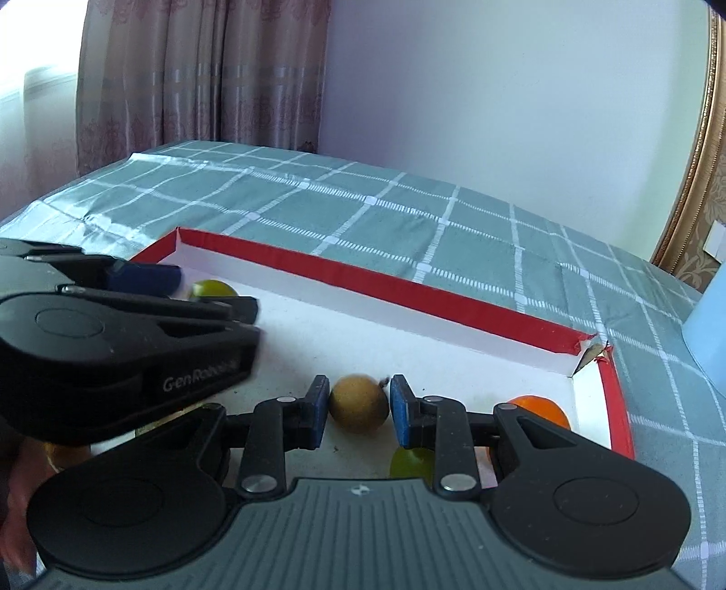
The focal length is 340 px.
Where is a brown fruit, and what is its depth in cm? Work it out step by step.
Pixel: (359, 402)
Edge pixels: (358, 374), (358, 433)
Span in the image = 433 - 374 = 59 px
Physical span ≈ 2.4 cm
Depth = focal length * physical span / span in the image = 340 * 2.4 / 59 = 13.8 cm
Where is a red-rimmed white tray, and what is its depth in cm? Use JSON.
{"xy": [331, 318], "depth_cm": 22.1}
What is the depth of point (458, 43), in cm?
76.4
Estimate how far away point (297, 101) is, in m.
1.091
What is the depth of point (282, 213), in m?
0.343
